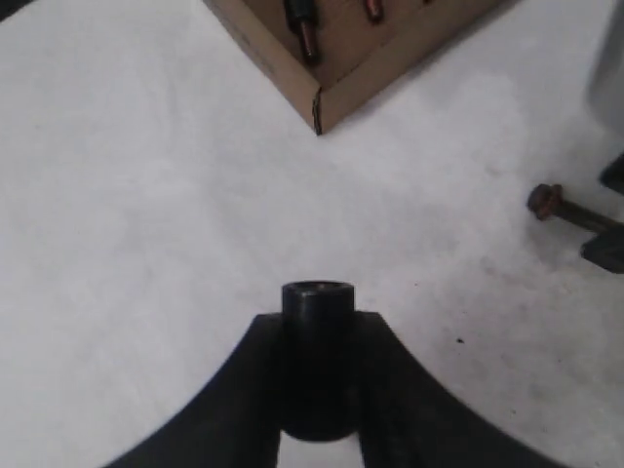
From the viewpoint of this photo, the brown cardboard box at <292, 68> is 240 mm away.
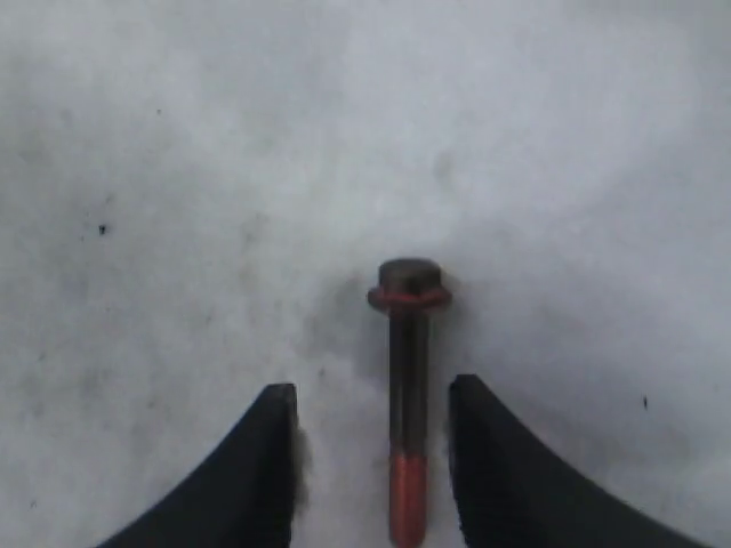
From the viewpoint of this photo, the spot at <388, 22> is 136 mm away.
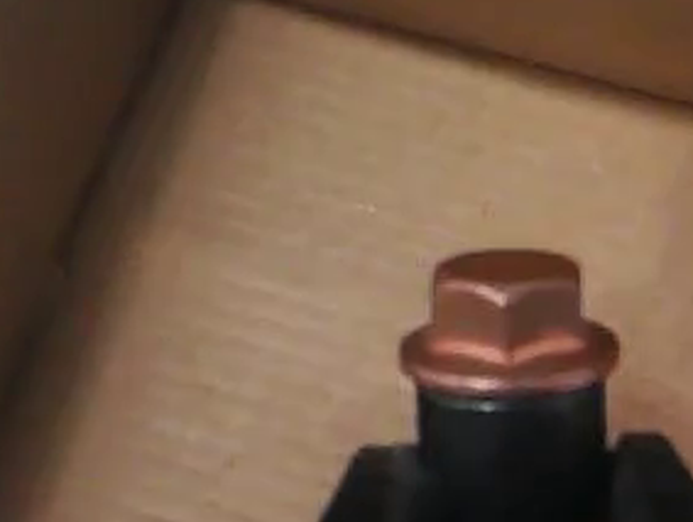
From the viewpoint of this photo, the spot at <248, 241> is 179 mm away.
